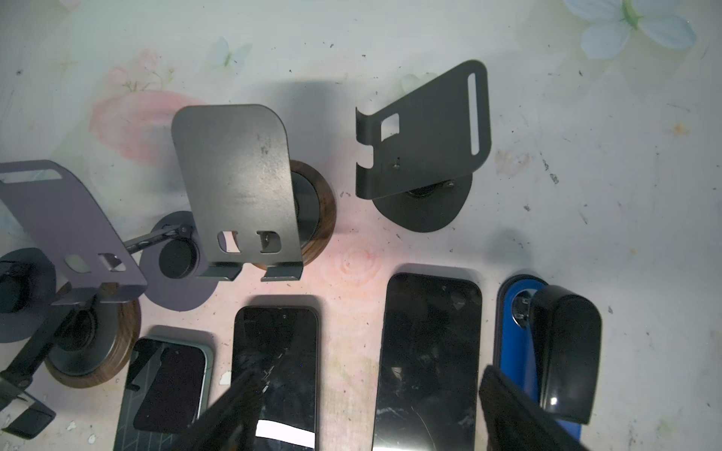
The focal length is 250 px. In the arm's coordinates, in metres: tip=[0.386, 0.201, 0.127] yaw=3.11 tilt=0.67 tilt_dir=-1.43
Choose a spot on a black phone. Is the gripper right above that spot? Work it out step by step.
Black phone: at (432, 315)
Going straight down, the gripper lands at: (382, 332)
Gap right in the picture: about 0.039 m
Gap up in the picture: about 0.012 m
Picture right, in the arm's axes = (cos(yaw), sin(yaw)) = (cos(3.11), sin(3.11)) = (-1.000, 0.032)
Picture up, in the arm's axes = (-sin(yaw), cos(yaw)) = (-0.032, -1.000)
Move = gap right * picture right + gap up * picture up = 0.039 * (-1.000, 0.032) + 0.012 * (-0.032, -1.000) = (-0.039, -0.011) m
Target = tip + move = (0.386, 0.201) + (-0.039, -0.011) = (0.347, 0.190) m
Distance to move = sqrt((-0.039)^2 + (-0.011)^2) = 0.041 m
Lined up (within 0.02 m)? 0.041 >= 0.02, so no
